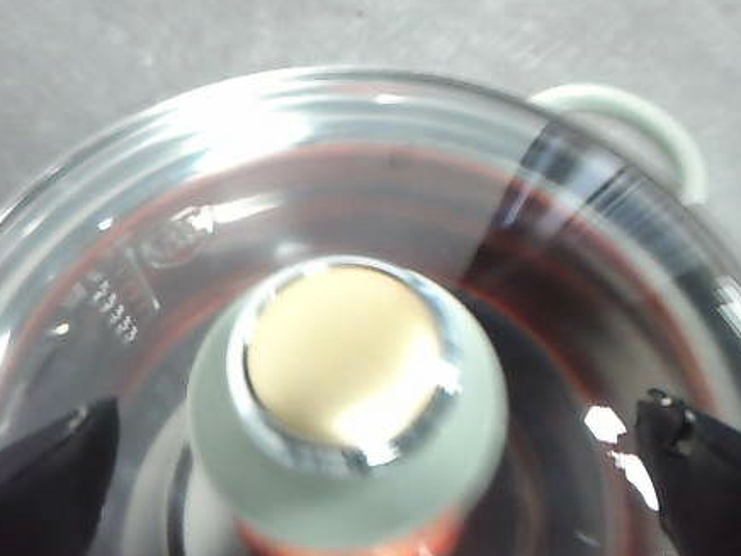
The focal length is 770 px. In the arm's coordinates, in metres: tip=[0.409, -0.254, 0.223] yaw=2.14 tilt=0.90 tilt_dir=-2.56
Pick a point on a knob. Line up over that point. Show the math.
Knob: pixel (347, 402)
Where the gripper would land: (382, 446)
Gap right in the picture ≈ -0.006 m
Gap up in the picture ≈ 0.009 m
Picture right, in the arm's axes = (cos(yaw), sin(yaw)) = (cos(2.14), sin(2.14)) = (-0.539, 0.842)
Picture up, in the arm's axes = (-sin(yaw), cos(yaw)) = (-0.842, -0.539)
Move = gap right × picture right + gap up × picture up = -0.006 × (-0.539, 0.842) + 0.009 × (-0.842, -0.539) = (-0.004, -0.010) m
New position = tip + move = (0.409, -0.254) + (-0.004, -0.010) = (0.405, -0.264) m
Length of the move = √((-0.004)² + (-0.010)²) = 0.011 m
Already lined up (within 0.02 m)? 0.011 < 0.02, so yes
